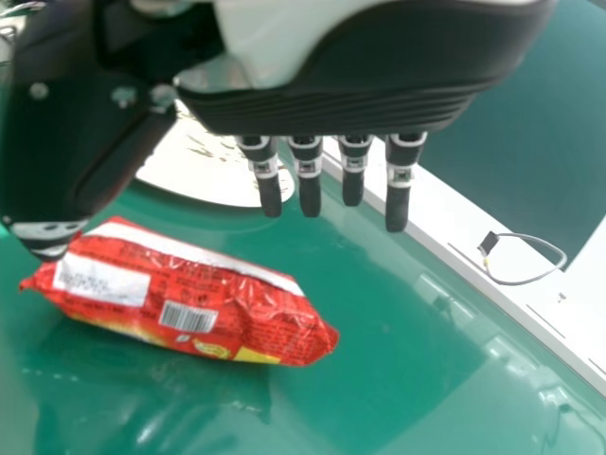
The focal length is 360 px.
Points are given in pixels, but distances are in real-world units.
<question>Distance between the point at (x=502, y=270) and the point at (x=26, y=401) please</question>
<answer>approximately 0.487 metres</answer>
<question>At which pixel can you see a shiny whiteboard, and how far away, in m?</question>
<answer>I can't answer that: there isn't a shiny whiteboard in the photo.</answer>
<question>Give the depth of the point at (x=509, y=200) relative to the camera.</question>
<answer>approximately 0.464 metres</answer>
